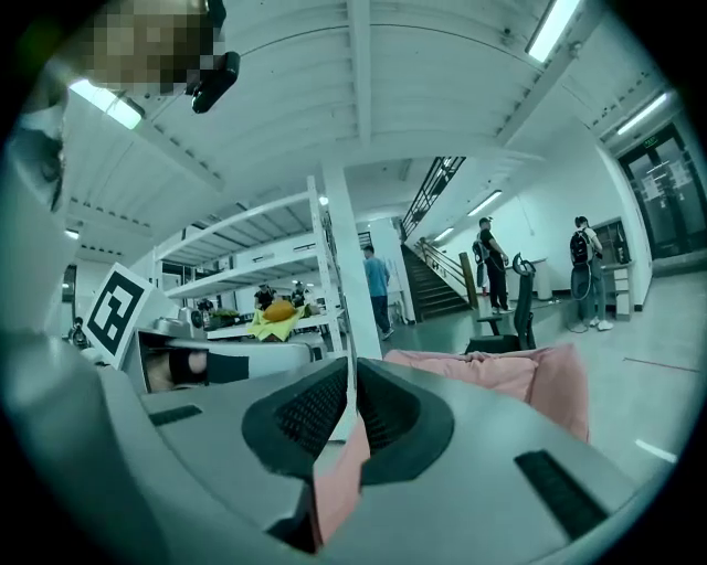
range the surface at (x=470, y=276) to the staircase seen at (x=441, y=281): 72 cm
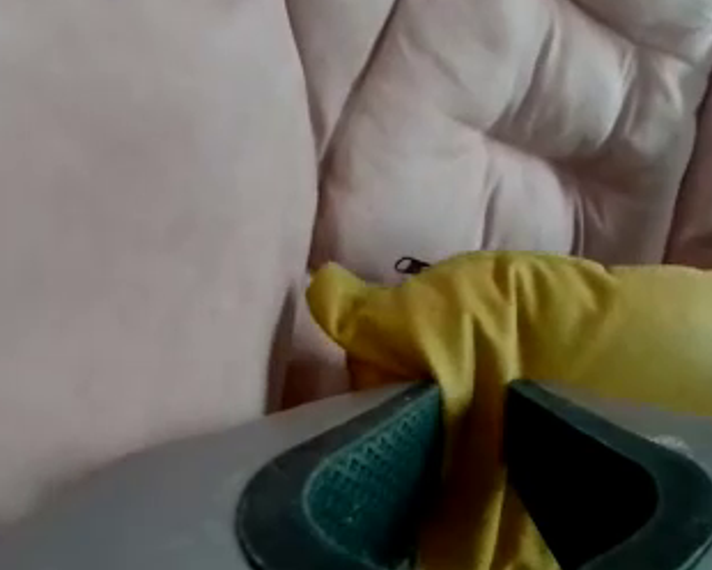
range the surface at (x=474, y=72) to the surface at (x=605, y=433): 23 cm
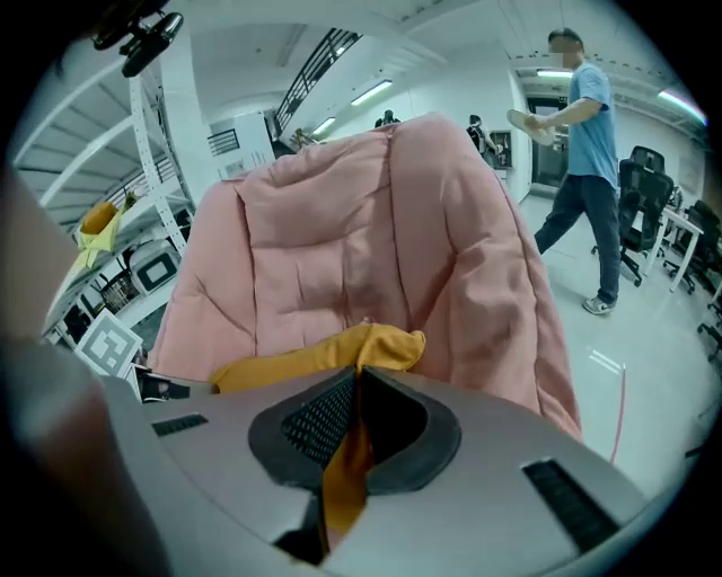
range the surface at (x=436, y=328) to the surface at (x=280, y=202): 37 cm
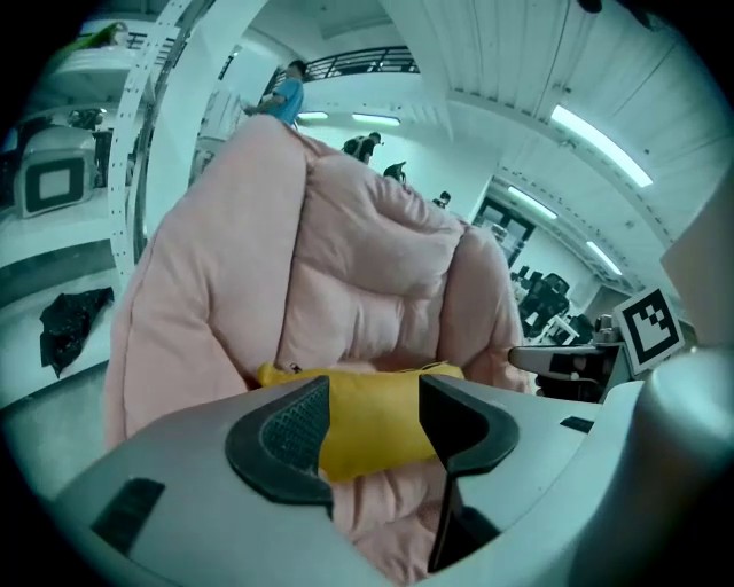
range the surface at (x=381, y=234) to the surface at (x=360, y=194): 7 cm
